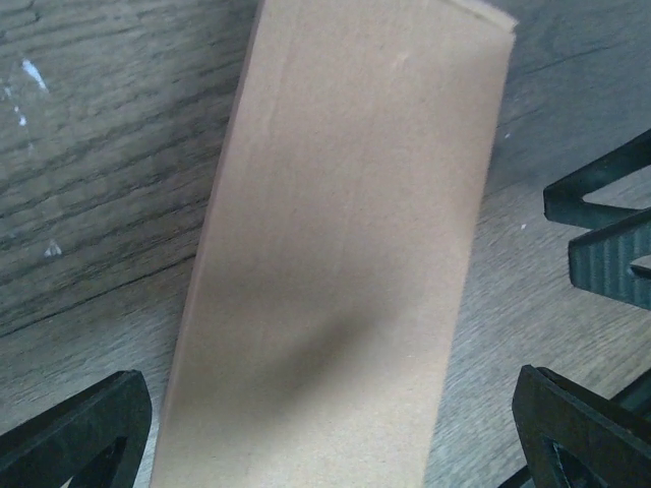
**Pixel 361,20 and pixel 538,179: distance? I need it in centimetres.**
14 cm

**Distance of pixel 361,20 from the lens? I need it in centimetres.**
13 cm

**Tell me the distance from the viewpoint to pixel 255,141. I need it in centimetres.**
12 cm

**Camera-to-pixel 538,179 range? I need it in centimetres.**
22 cm

